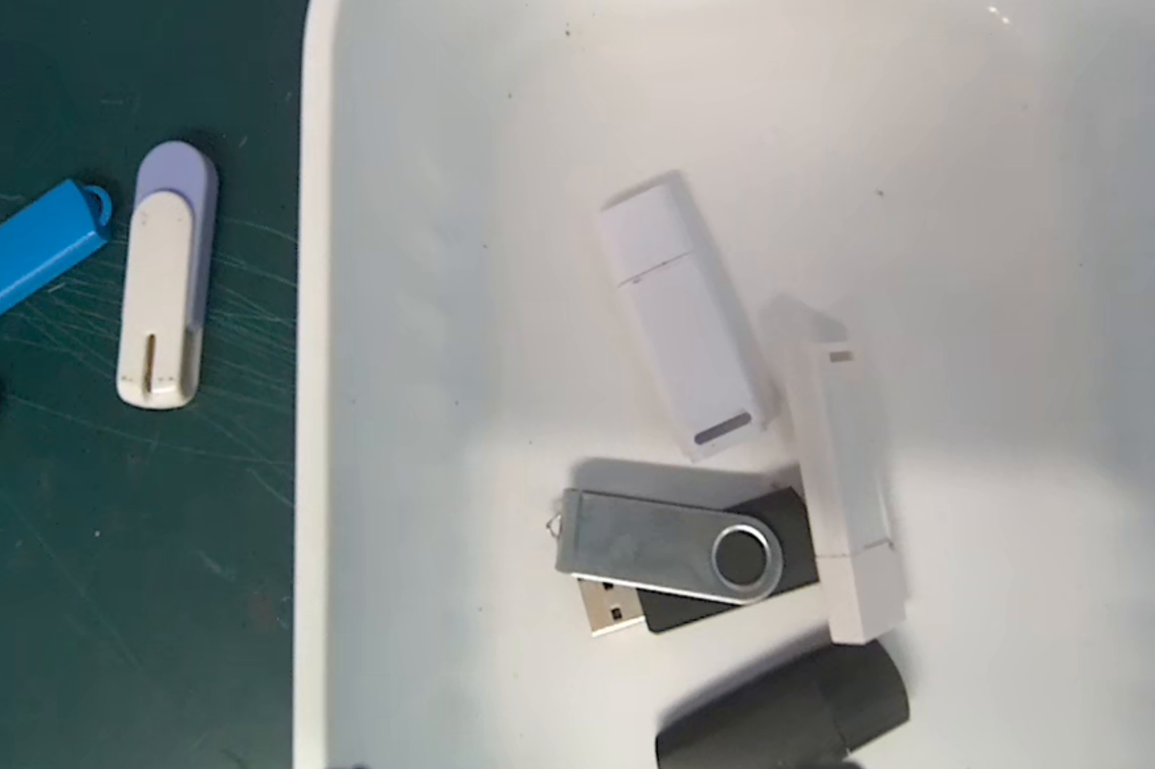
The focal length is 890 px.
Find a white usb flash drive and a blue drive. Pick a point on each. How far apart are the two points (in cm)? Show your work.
White usb flash drive: at (650, 239), depth ≈ 21.1 cm
Blue drive: at (57, 227), depth ≈ 22.3 cm
Difference across the image ≈ 14.7 cm
Depth difference = 22.3 − 21.1 = 1.2 cm
Total distance = √(difference across the image² + depth difference²) = √(14.7² + 1.2²) = 14.7 cm
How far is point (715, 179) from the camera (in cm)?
21.2
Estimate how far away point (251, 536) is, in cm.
21.6
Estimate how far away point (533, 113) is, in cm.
21.8
